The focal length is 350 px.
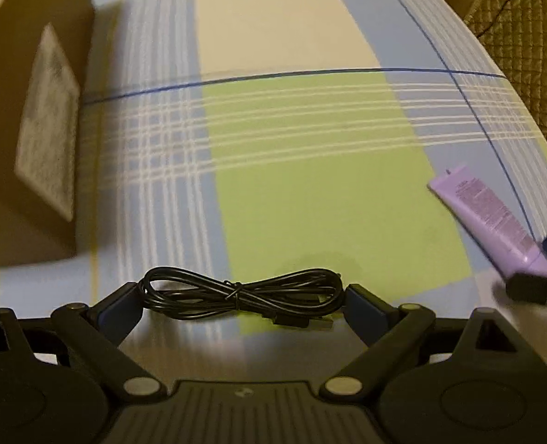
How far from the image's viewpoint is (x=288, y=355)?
0.544 ft

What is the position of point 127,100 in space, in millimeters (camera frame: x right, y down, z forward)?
(-103, -86, 217)

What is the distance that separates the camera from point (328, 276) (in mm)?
153

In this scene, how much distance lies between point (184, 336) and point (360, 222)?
0.384 feet

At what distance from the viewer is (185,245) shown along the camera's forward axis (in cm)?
18.3

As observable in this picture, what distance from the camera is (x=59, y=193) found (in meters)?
0.154

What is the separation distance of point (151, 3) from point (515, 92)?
37.6 cm

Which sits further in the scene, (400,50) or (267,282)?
(400,50)

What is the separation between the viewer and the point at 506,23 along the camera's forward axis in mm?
550

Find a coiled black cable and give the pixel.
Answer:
[238,296]

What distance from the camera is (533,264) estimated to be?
16.9 centimetres

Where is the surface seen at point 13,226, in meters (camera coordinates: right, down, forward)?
(-0.113, 0.004, 0.119)

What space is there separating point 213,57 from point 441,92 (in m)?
0.191

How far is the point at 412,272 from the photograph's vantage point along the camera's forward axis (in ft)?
0.622

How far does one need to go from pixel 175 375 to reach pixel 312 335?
0.238ft

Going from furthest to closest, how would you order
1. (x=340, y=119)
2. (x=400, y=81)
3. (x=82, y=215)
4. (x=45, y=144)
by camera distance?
1. (x=400, y=81)
2. (x=340, y=119)
3. (x=82, y=215)
4. (x=45, y=144)

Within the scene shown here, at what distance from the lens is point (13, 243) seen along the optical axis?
0.437ft

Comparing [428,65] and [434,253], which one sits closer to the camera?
[434,253]
